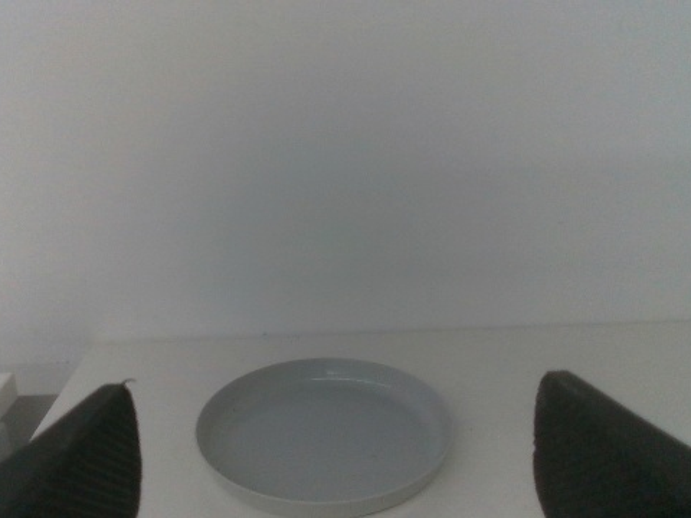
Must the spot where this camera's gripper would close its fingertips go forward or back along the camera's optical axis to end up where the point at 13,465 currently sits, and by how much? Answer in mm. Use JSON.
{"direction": "back", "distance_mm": 33}

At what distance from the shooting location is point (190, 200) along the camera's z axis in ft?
1.970

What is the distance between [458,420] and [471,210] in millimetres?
213

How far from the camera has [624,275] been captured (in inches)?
25.91

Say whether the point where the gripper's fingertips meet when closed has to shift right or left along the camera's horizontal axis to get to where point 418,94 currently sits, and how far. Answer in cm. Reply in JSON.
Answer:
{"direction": "right", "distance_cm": 6.5}

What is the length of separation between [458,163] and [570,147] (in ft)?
0.341

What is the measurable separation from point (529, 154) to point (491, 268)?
114mm

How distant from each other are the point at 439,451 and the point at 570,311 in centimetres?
28.5

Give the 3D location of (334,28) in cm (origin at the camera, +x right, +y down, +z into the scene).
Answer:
(-0.9, -19.8, 56.1)

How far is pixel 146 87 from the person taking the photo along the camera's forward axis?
0.565 meters

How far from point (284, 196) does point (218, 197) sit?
6.1 cm

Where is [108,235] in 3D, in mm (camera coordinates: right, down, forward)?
(-223, -22, 606)

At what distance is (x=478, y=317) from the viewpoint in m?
0.662

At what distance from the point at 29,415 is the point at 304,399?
27.9 centimetres

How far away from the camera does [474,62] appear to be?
58.0cm

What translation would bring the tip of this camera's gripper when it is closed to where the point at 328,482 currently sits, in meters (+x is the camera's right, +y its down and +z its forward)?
(-0.010, 0.117, 0.307)

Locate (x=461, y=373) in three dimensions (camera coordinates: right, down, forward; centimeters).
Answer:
(10.1, 10.0, 57.3)

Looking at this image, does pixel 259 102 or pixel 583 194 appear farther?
pixel 583 194

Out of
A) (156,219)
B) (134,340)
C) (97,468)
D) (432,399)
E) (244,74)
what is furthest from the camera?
(134,340)

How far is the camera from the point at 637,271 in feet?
2.158

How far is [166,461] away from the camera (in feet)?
1.483

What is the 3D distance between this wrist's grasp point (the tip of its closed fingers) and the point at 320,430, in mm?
379

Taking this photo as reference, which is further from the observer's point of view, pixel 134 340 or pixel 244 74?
pixel 134 340

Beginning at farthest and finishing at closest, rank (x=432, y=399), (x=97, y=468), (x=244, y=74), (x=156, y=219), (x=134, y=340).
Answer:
(x=134, y=340)
(x=156, y=219)
(x=244, y=74)
(x=432, y=399)
(x=97, y=468)

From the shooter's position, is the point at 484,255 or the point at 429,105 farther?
the point at 484,255

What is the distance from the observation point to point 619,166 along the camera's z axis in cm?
62.1

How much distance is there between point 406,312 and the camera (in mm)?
655
